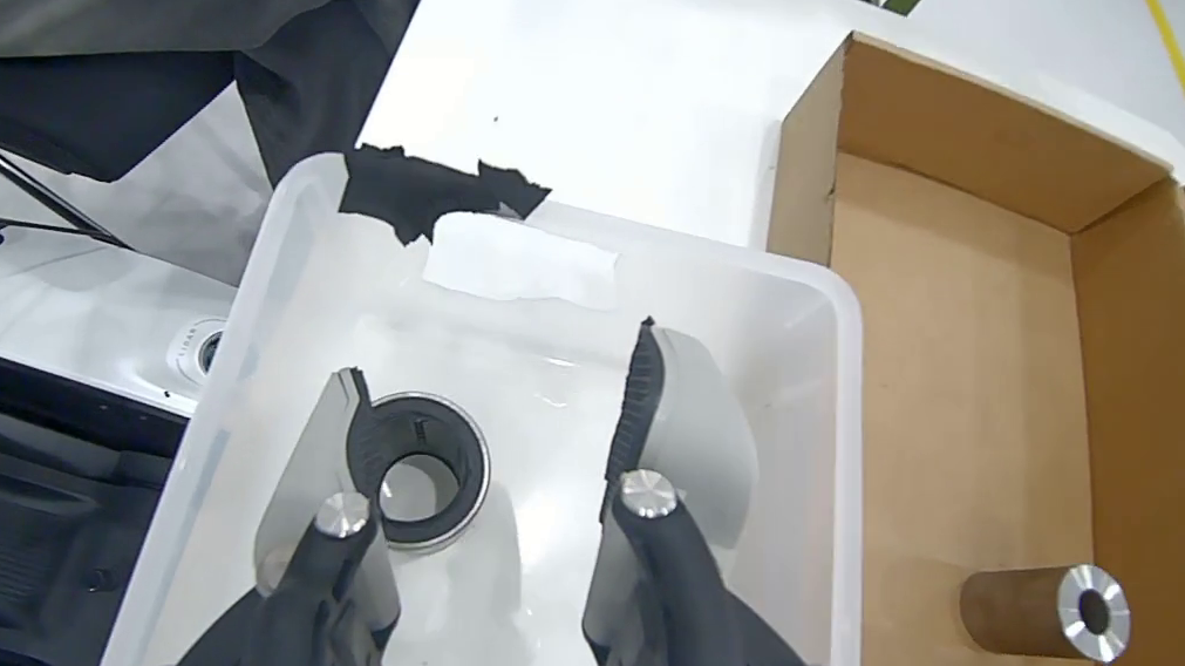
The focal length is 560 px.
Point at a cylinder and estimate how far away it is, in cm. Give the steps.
Location: (1048, 611)
Edges: (1044, 568), (1044, 656)
Span in pixels = 656 - 568 = 88 px
True span ≈ 3.6 cm
Depth = focal length × true span / span in pixels = 560 × 3.6 / 88 = 22.9 cm
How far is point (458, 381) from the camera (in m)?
0.268
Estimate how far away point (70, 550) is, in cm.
51.8
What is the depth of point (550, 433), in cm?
26.5
